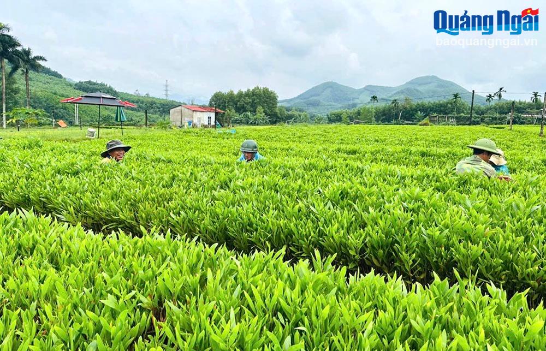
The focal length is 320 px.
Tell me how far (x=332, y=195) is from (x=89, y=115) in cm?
7938

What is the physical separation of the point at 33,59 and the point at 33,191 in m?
48.9

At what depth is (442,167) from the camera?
28.2 ft

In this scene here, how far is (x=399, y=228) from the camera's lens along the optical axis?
8.96 ft

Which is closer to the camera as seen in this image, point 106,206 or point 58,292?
point 58,292

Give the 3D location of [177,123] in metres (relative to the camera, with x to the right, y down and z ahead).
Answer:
(-19.65, -10.81, 67.00)

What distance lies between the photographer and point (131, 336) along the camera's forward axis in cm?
142

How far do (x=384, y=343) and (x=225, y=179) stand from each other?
3369mm

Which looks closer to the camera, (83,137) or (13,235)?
(13,235)

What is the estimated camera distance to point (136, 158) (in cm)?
687

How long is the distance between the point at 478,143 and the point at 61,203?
21.8ft

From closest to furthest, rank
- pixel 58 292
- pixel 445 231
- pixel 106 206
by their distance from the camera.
pixel 58 292 → pixel 445 231 → pixel 106 206

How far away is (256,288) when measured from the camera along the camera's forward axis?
5.62ft

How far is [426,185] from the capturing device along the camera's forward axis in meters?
4.19

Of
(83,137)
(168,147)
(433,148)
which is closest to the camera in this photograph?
(433,148)

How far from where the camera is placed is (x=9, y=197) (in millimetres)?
4293

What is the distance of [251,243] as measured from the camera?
2979 mm

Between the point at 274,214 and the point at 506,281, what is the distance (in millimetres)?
1838

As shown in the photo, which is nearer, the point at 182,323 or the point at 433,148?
the point at 182,323

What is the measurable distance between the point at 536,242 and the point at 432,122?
6691 centimetres

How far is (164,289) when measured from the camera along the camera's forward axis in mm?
1688

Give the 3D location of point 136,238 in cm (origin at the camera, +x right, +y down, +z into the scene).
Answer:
(-99, 45, 235)

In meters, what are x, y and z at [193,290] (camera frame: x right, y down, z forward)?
(-0.42, 0.61, 1.73)
